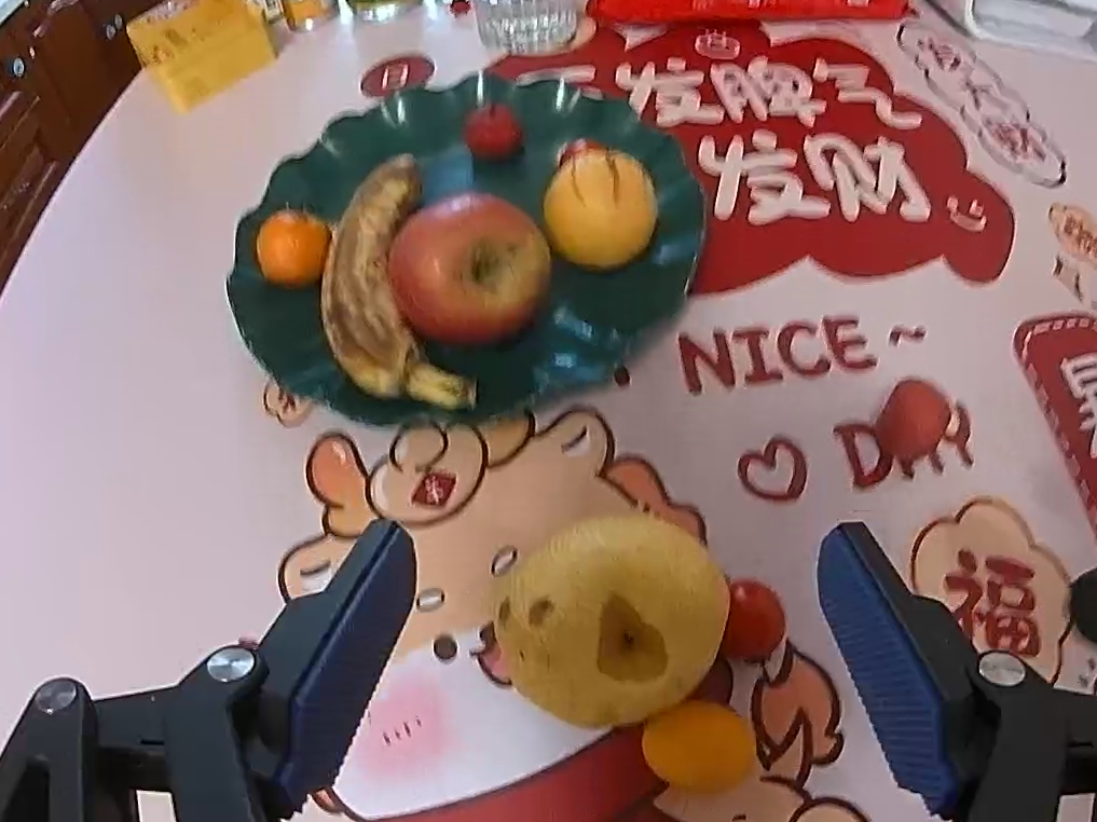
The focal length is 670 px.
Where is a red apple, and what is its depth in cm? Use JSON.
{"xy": [471, 265], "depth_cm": 25.4}
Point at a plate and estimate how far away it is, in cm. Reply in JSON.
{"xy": [591, 324], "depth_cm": 29.7}
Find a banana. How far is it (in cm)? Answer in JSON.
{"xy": [375, 347], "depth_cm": 25.6}
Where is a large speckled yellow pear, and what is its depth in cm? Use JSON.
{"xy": [609, 620], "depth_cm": 18.2}
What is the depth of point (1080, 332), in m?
0.307
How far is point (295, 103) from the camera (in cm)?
42.8
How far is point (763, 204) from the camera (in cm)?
35.5
